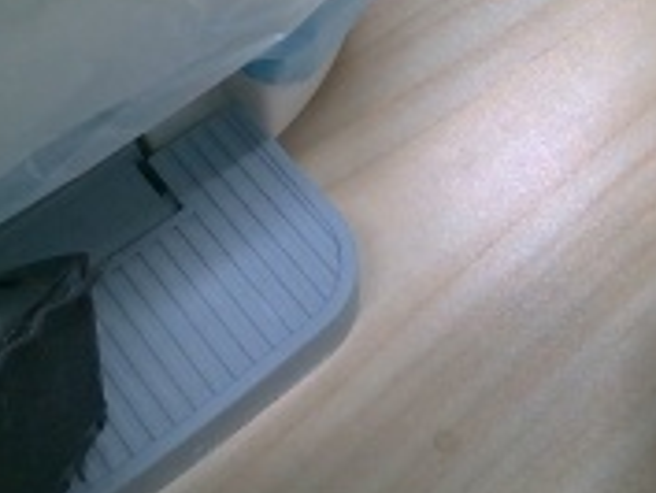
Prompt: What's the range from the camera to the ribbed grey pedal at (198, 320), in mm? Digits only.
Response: 124

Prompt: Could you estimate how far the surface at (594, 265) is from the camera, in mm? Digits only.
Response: 130

